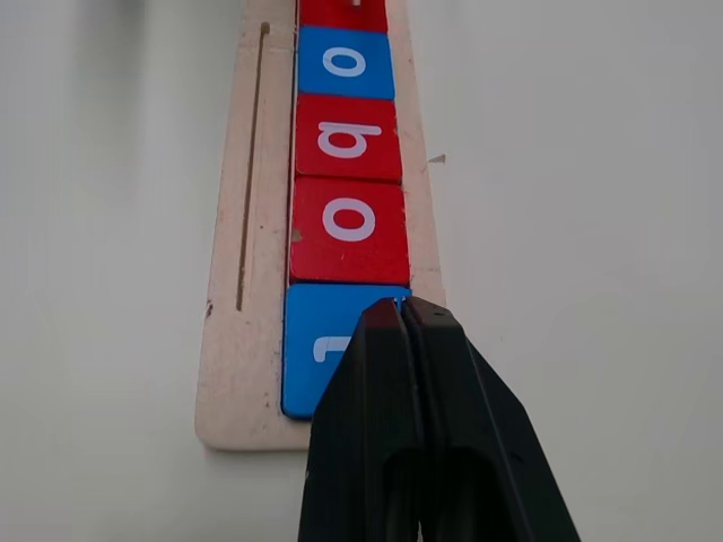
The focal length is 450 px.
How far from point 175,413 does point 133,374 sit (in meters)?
0.01

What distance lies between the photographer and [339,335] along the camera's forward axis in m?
0.11

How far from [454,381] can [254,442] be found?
0.05 m

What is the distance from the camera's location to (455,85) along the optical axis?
166mm

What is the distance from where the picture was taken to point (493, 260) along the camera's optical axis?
0.13m

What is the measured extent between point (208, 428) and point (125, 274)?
4.9 cm

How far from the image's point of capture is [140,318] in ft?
0.37

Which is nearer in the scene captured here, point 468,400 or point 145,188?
point 468,400

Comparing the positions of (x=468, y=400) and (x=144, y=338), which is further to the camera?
(x=144, y=338)

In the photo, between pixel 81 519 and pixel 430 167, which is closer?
pixel 81 519

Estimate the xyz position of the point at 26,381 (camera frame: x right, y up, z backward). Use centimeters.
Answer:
(-7.8, -2.6, -10.4)

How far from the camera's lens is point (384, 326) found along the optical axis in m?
0.08

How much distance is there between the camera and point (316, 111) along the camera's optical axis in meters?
0.13

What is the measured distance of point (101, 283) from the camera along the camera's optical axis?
0.12 m

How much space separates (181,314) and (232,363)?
0.075ft

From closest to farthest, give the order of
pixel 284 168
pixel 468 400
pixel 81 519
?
pixel 468 400
pixel 81 519
pixel 284 168

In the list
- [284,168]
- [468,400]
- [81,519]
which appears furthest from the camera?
[284,168]

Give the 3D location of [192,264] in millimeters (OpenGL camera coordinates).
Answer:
(-45, 1, -122)

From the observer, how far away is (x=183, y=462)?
9.9cm

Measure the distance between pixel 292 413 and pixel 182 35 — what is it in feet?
0.46

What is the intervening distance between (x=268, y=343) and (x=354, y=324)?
0.83 inches

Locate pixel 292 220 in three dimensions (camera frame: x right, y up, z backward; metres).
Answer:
(-0.017, 0.013, -0.118)

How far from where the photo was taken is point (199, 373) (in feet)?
0.33
